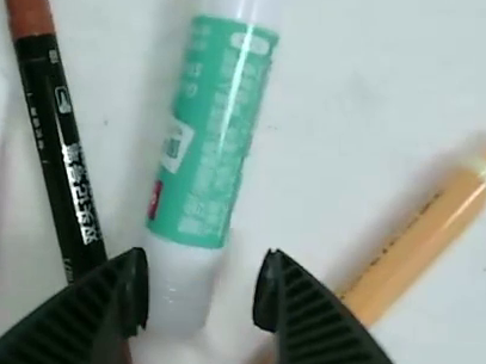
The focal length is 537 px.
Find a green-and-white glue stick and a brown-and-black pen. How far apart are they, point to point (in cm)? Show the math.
Green-and-white glue stick: at (212, 160), depth ~ 12.6 cm
Brown-and-black pen: at (55, 185), depth ~ 13.3 cm
Offset across the image ~ 3.9 cm
Depth offset = 13.3 - 12.6 = 0.7 cm
Distance = sqrt(offset across the image**2 + depth offset**2) = sqrt(3.9**2 + 0.7**2) = 4.0 cm
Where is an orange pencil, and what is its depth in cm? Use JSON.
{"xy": [385, 282], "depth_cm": 13.7}
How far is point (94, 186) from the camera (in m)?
0.14
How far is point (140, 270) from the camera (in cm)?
12.9
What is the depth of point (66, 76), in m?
0.14
